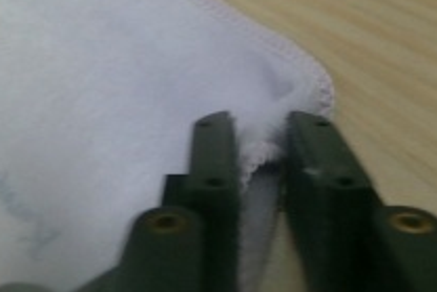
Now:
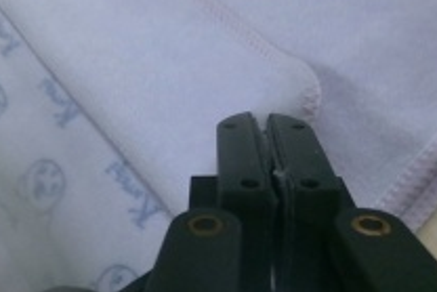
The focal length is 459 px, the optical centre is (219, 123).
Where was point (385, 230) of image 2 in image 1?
on the gripper
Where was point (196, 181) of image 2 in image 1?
on the gripper
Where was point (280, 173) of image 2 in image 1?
on the gripper
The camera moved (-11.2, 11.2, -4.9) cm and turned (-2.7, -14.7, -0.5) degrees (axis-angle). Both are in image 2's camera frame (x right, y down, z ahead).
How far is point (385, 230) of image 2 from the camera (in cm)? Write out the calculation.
In image 1: it moves with the camera, so can't triangulate
Depth by eye: about 6.9 cm
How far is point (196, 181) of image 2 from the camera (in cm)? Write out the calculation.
In image 1: it moves with the camera, so can't triangulate
Depth by eye: about 9.0 cm
